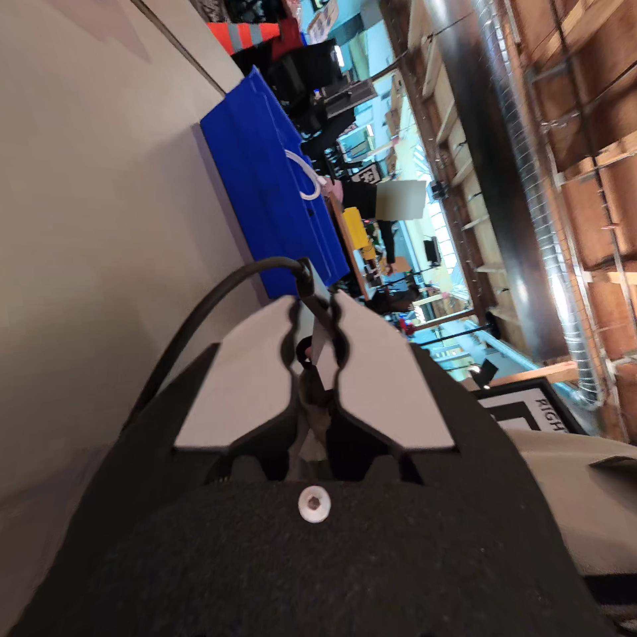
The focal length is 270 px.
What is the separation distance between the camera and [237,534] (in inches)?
1.78

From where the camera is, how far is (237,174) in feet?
1.209

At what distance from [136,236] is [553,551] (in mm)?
272

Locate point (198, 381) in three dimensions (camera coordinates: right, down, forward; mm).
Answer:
(-35, 19, 79)

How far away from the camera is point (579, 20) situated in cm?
241.4

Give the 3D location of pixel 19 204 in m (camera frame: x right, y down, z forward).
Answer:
(-0.165, -0.063, 0.147)

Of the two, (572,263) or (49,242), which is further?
(572,263)

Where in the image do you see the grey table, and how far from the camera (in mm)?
[86,206], 183 mm

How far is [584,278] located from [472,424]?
4622 millimetres

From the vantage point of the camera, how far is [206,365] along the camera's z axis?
85 mm

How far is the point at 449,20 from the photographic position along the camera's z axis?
135.52 inches

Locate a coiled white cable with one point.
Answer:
(317,191)

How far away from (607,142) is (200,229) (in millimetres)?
4538

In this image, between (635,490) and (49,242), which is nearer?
(49,242)

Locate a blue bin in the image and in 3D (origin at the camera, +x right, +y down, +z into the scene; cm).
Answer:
(268, 193), at (-6.7, -16.8, 35.9)

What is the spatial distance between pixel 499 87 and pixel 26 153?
4.460 metres

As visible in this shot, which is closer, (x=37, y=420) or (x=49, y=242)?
(x=37, y=420)

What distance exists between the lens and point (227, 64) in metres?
0.571

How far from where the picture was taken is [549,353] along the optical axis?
12.631 ft

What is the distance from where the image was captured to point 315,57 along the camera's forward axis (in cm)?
226.8
